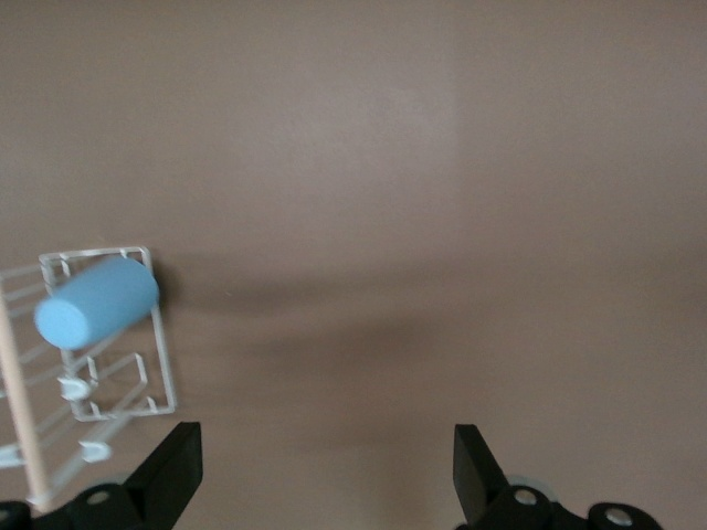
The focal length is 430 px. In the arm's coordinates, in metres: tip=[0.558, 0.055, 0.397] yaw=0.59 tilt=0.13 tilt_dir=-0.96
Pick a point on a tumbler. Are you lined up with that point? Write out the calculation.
Tumbler: pixel (97, 300)
Going straight down, the gripper lands at: (347, 252)
Gap right in the image ≈ -0.249 m
Gap up in the image ≈ -0.020 m
Image right, in the arm's axes = (cos(yaw), sin(yaw)) = (cos(0.59), sin(0.59)) = (0.831, 0.556)
Image up, in the arm's axes = (-sin(yaw), cos(yaw)) = (-0.556, 0.831)
Move = gap right * image right + gap up * image up = -0.249 * (0.831, 0.556) + (-0.020) * (-0.556, 0.831) = (-0.196, -0.155) m
Target = tip + move = (0.558, 0.055) + (-0.196, -0.155) = (0.362, -0.100) m
Length of the move = sqrt((-0.196)^2 + (-0.155)^2) = 0.250 m
Lined up (within 0.02 m)? 0.250 >= 0.02, so no
